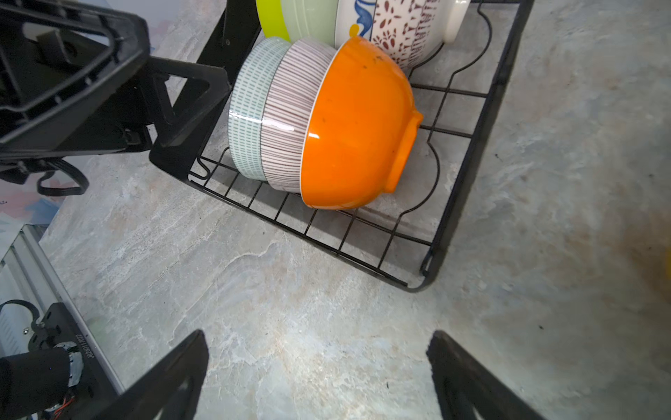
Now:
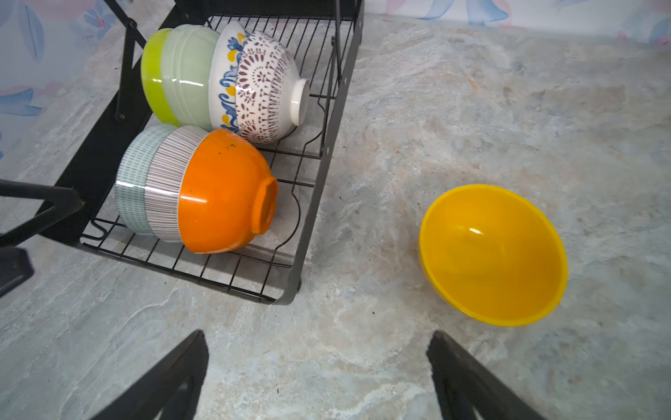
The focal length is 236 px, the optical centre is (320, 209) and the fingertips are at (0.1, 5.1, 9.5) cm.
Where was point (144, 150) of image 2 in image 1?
[261, 67]
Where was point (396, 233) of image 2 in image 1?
[598, 218]
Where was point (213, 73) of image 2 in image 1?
out of view
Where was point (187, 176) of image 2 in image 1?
[321, 99]
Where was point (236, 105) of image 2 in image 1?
[376, 6]
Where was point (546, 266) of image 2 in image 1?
out of view
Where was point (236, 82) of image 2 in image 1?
out of view
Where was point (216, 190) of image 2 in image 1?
[355, 122]
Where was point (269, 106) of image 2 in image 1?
[425, 4]
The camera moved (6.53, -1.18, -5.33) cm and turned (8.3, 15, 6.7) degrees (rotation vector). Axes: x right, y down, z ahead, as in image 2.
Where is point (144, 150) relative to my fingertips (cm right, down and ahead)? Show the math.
Match in image 1: (261, 67)
Lens distortion: small
With the camera's turn undone = (261, 67) rotated by (-8.3, -15, -6.7) degrees = (181, 109)
Shift in y = 109 - 150 = -41 px
Pixels from centre = 109 - 209 = -100 px
Depth = (focal length * move down - pixels from centre * move ahead) / shift = (236 * (-1.18) - (-100) * (-5.33)) / (-41) = (-278.48 - 533) / (-41) = -811.48 / (-41) = 19.8 cm
Right of the camera ~ -14.8 cm
Down from the camera ~ -4.7 cm
Offset = (right, down, depth) - fingertips = (-14.8, -4.7, 19.8) - (0.1, 5.1, 9.5) = (-14.9, -9.8, 10.3) cm
Between the fingers? no
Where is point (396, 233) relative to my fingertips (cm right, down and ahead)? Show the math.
Match in image 1: (598, 218)
Lens distortion: small
With the camera's turn undone = (598, 218) rotated by (-8.3, -15, -6.7) degrees = (485, 224)
Shift in x = 485 - 396 = 89 px
Pixels from centre = 485 - 320 = 165 px
Depth = (focal length * move right - pixels from centre * move ahead) / shift = (236 * 6.53 - 165 * (-5.33)) / 89 = (1541.08 - (-879.45)) / 89 = 2420.53 / 89 = 27.2 cm
Right of the camera ~ 8.8 cm
Down from the camera ~ 2.5 cm
Offset = (right, down, depth) - fingertips = (8.8, 2.5, 27.2) - (0.1, 5.1, 9.5) = (8.7, -2.6, 17.7) cm
Between the fingers? no
